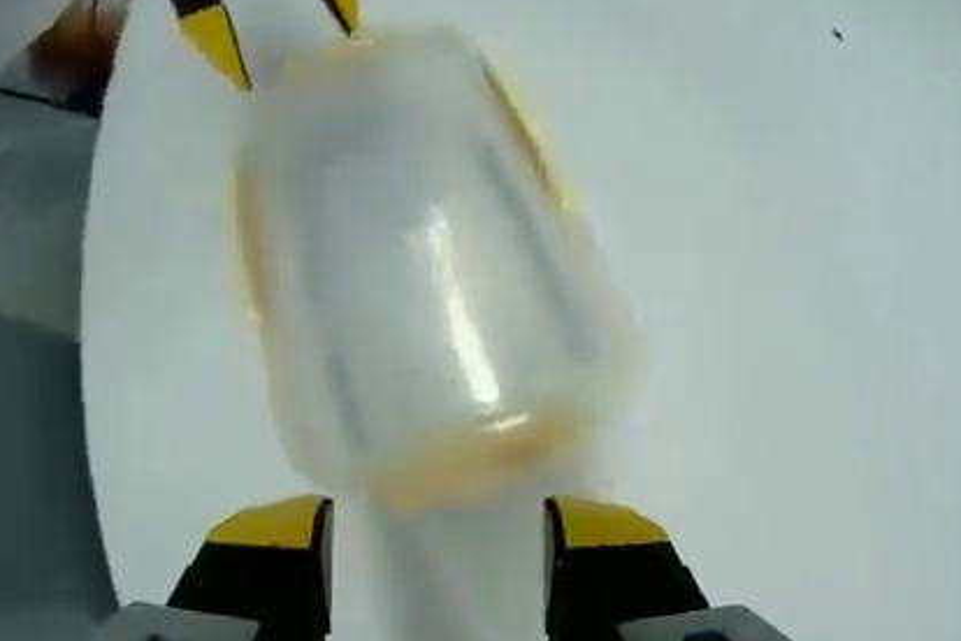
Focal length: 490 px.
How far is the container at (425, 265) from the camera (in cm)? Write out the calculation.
Real size ≈ 17.3 cm
Opposite edges: (254, 309), (589, 233)
Size in pixels = √((589 − 254)² + (309 − 233)²) = 344 px
Depth = focal length × real size / size in pixels = 490 × 17.3 / 344 = 24.6 cm
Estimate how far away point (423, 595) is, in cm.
17.2
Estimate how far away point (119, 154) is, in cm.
32.5
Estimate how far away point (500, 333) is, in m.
0.216
